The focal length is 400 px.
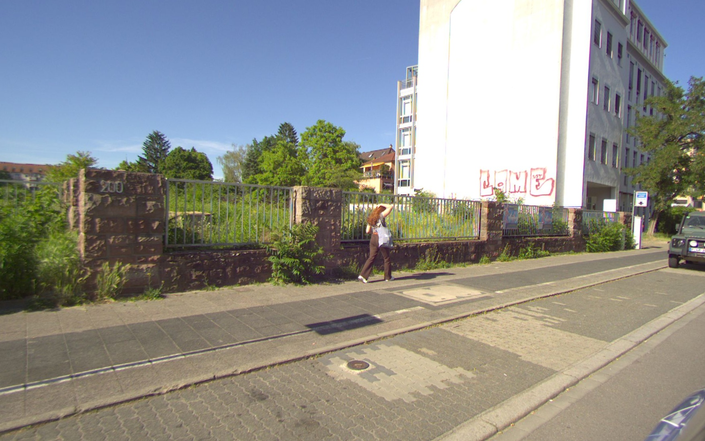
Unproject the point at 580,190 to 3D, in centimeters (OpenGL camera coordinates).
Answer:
(1468, 188, -2555)

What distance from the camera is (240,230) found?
26.3 ft

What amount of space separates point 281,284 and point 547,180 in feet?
76.8

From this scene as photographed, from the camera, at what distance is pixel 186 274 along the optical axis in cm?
644

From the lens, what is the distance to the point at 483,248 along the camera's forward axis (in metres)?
12.1

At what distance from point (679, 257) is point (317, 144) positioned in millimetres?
42673

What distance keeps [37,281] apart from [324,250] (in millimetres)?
4404

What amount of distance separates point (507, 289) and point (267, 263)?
4.67m

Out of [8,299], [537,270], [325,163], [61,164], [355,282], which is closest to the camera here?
[8,299]

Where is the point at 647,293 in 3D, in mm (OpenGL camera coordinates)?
(6324, -1500, -8475)

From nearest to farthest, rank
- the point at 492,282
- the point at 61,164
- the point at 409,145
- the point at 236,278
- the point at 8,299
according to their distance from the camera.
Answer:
the point at 8,299 → the point at 236,278 → the point at 492,282 → the point at 61,164 → the point at 409,145

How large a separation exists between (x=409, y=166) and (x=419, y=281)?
129 feet

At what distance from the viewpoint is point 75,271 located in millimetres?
5591

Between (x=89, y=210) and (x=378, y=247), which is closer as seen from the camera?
(x=89, y=210)

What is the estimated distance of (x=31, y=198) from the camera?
8060 millimetres

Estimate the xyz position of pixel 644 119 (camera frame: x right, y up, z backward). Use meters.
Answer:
(21.28, 7.06, -28.91)

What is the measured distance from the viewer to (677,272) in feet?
38.8

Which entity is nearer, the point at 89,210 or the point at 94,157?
the point at 89,210

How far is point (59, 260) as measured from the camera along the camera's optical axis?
6033 millimetres

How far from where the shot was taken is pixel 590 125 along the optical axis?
83.2 feet

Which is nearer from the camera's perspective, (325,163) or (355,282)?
(355,282)

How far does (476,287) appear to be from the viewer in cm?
774

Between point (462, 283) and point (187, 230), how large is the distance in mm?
5821
